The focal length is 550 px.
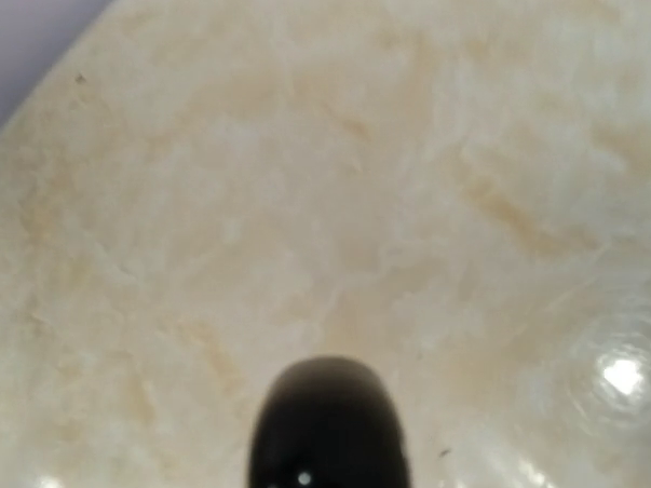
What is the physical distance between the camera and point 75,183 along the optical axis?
401 millimetres

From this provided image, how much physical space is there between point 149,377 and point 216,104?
0.176 m

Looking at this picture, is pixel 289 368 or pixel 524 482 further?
pixel 289 368

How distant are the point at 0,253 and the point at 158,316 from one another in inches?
9.16

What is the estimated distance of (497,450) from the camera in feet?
0.571

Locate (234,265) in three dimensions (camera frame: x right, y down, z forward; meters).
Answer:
(-0.045, 0.011, 0.274)

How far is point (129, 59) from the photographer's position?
44.7cm

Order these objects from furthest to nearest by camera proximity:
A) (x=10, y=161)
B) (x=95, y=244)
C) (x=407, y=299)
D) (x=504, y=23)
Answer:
(x=10, y=161), (x=95, y=244), (x=504, y=23), (x=407, y=299)

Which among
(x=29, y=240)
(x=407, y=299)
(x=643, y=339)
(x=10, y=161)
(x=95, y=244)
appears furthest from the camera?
(x=10, y=161)

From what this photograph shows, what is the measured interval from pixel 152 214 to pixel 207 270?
2.84 inches

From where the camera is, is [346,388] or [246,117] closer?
[346,388]

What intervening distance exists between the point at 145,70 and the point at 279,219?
23.1 centimetres

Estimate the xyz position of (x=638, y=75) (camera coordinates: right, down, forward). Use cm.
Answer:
(13.0, -7.0, 20.6)

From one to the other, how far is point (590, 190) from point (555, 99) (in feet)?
0.158

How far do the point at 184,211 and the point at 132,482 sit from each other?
0.151 m

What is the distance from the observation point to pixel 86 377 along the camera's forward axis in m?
0.298

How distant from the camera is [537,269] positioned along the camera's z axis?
0.640 ft

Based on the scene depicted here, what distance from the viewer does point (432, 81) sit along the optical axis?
0.260 meters

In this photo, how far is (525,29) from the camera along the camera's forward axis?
24.6 centimetres

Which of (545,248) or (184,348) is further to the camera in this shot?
(184,348)

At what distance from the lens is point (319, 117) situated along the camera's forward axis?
0.950ft

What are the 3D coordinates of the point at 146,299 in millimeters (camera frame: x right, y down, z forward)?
(-100, 31, 298)

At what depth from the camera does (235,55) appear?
35.9 centimetres
